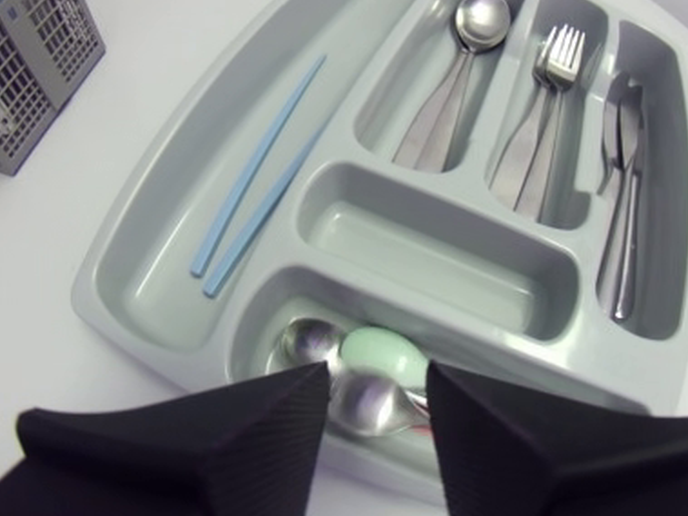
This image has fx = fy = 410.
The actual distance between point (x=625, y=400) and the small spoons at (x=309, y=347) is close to 5.4 inches.
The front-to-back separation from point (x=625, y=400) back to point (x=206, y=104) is 2.6 inches.
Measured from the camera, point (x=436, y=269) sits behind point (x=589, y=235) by 1.3 inches.
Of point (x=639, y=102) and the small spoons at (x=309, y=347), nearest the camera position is the small spoons at (x=309, y=347).
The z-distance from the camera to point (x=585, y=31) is 9.8 inches.
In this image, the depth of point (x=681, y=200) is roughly 6.9 inches.
